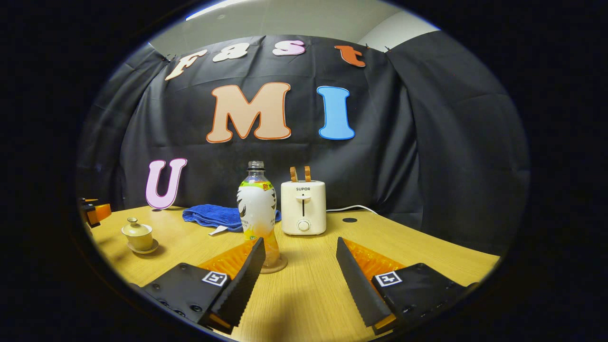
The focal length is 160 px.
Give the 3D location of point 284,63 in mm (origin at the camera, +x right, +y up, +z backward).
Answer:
(-100, 622, -559)

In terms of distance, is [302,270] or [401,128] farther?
[401,128]

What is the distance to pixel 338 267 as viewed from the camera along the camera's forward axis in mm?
227

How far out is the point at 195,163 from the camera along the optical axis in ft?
1.768

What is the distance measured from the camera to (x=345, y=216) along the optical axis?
0.563m

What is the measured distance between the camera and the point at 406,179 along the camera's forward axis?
1.919 feet

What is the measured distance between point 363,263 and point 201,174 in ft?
2.222

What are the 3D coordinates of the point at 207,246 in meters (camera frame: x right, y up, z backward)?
(-0.236, -0.196, -0.275)

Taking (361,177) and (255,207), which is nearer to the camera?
(255,207)

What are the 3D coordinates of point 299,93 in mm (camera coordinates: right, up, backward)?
(-24, 405, -581)

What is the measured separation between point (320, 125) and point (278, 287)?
0.618 meters

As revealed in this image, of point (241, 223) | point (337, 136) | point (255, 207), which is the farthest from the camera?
point (337, 136)

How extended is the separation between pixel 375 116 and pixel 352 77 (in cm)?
26.5

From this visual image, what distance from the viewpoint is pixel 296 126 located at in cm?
59.4

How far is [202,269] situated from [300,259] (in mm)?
245

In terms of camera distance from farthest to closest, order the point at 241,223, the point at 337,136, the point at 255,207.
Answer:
the point at 337,136
the point at 241,223
the point at 255,207

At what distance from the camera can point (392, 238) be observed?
1.058 feet

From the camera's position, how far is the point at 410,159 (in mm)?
574

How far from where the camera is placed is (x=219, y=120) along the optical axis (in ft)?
1.789

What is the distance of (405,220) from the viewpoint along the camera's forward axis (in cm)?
56.3

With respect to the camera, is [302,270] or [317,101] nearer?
[302,270]

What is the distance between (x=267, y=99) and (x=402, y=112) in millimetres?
633

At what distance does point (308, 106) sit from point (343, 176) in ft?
1.209
